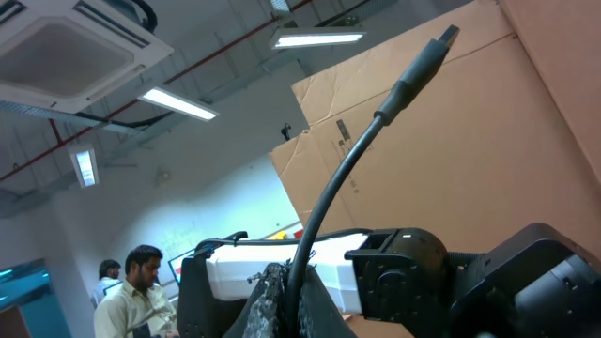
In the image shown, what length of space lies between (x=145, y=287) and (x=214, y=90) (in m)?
2.61

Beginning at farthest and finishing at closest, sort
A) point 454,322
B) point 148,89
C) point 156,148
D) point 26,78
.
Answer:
point 156,148
point 148,89
point 26,78
point 454,322

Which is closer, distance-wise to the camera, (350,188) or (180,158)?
(350,188)

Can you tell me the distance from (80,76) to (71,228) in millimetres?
3395

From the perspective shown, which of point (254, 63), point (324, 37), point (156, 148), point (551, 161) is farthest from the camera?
point (156, 148)

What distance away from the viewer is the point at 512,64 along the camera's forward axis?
89.4 cm

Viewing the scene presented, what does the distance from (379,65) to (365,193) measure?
0.41 metres

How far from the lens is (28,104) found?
2327 mm

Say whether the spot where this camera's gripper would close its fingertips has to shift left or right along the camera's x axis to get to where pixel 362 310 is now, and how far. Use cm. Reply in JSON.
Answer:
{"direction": "right", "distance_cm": 5.4}

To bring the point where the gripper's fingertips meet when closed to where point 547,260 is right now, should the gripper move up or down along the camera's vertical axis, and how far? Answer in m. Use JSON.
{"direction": "down", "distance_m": 0.026}

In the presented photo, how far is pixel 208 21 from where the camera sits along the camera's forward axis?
3.73 metres

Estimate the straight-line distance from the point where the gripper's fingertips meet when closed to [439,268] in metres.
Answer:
0.20

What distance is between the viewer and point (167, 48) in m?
2.42

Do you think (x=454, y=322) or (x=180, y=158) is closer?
(x=454, y=322)

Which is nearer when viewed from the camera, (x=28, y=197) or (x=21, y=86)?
(x=21, y=86)

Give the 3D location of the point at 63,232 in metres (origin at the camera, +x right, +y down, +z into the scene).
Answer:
(-3.622, 0.996, 4.657)

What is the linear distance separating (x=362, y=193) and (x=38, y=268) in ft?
18.86

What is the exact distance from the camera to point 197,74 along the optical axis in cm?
395.2

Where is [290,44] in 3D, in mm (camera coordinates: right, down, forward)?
(-83, -1372, 3384)

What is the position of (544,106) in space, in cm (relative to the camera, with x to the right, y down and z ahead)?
(71.1, -17.7, 87.2)

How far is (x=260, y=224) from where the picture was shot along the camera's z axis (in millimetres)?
4145

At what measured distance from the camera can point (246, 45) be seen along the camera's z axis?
3.85 meters

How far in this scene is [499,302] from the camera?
21.5 cm

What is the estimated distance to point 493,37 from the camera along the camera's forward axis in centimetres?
91.2

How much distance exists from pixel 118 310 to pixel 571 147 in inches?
94.08

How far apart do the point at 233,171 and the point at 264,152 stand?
517 mm

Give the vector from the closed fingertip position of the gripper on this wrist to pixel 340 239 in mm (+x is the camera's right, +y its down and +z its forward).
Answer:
(43, 38, 212)
